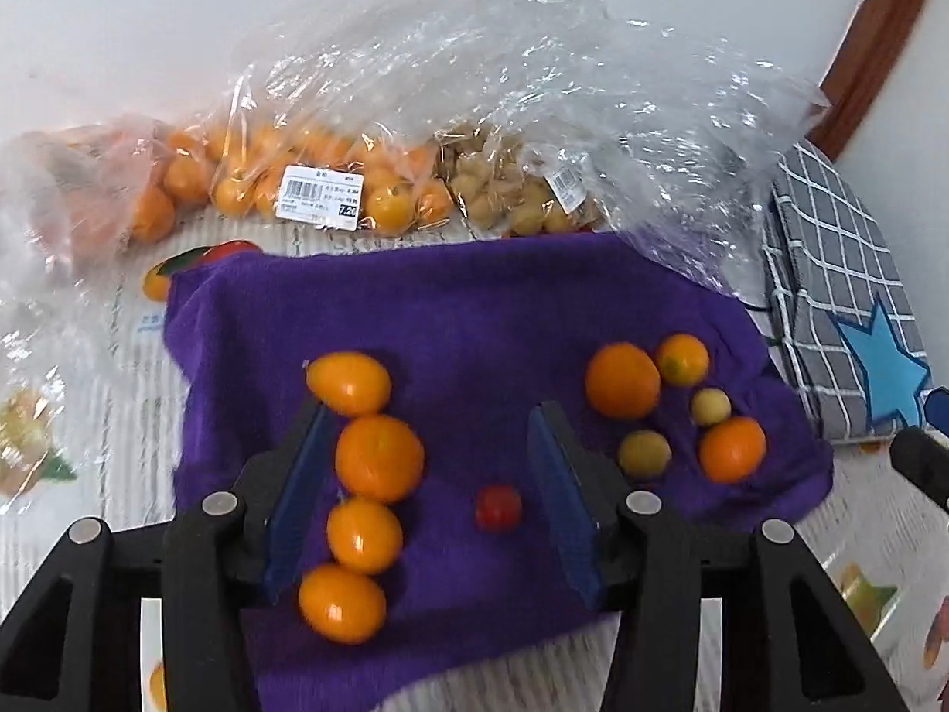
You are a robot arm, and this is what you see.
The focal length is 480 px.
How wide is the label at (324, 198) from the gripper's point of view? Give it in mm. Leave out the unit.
38
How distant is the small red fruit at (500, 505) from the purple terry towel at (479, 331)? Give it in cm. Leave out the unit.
10.9
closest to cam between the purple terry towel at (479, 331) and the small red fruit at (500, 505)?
small red fruit
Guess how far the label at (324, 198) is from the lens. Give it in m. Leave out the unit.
0.308
